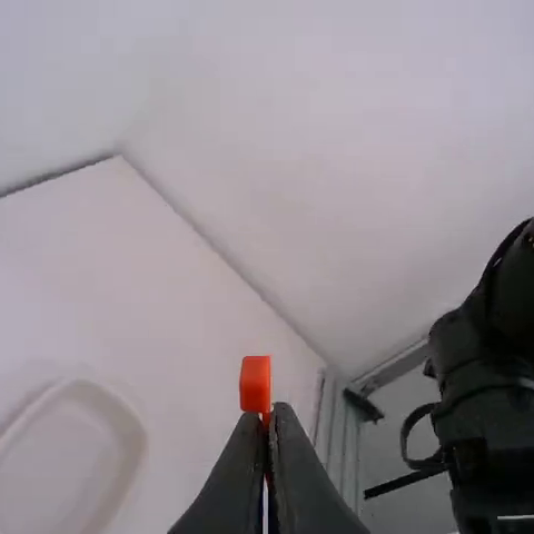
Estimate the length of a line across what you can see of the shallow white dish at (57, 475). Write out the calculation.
Real size ~ 14.6 cm
Opposite edges: (4, 433), (118, 509)
Size in pixels = sqrt((118 - 4)**2 + (509 - 433)**2) = 137 px
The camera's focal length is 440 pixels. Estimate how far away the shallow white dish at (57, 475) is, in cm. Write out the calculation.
Distance from the camera = focal length * real size / size in pixels = 440 * 14.6 / 137 = 46.9 cm
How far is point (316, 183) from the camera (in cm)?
90.5
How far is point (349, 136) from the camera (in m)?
0.85
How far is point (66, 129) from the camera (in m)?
0.69
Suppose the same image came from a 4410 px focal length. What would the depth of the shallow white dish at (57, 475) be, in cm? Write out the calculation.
Distance from the camera = focal length * real size / size in pixels = 4410 * 14.6 / 137 = 470.0 cm
